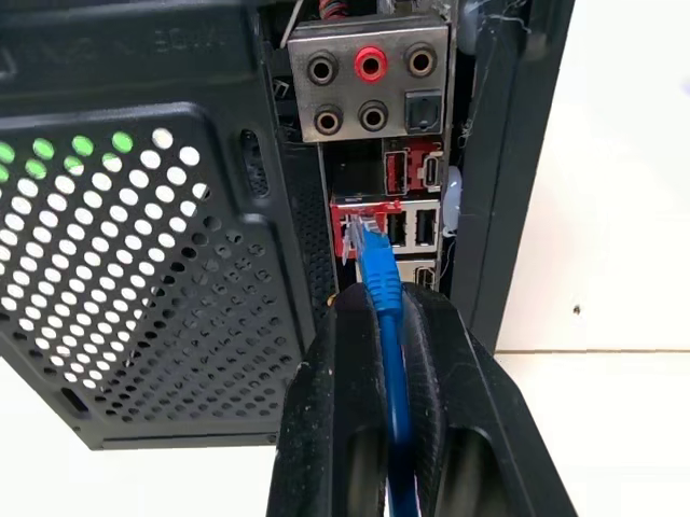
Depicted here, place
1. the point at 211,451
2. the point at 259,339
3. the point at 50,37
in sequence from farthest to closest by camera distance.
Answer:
the point at 211,451 → the point at 259,339 → the point at 50,37

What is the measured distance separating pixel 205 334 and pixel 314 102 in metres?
0.096

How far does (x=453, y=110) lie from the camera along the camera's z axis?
110 millimetres

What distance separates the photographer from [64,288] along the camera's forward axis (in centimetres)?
14.3

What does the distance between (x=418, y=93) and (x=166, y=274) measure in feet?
0.313

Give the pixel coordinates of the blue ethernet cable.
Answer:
(378, 274)

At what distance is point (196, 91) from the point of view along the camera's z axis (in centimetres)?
10.2

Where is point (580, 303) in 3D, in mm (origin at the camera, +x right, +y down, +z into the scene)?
(135, 25, 237)

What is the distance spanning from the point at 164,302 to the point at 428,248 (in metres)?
0.092

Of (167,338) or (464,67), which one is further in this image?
(167,338)

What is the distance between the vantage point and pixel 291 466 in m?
0.057

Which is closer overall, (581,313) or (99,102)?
(99,102)

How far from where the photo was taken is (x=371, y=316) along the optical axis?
76mm

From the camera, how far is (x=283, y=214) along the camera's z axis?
0.127 metres

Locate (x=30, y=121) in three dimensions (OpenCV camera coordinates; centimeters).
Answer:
(-7.8, -3.5, 10.6)

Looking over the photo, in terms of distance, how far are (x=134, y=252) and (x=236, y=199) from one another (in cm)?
4.0

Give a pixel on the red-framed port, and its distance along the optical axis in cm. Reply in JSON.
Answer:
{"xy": [347, 222], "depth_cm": 13.0}

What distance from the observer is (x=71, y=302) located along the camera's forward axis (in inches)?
5.79

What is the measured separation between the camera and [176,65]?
0.323 feet
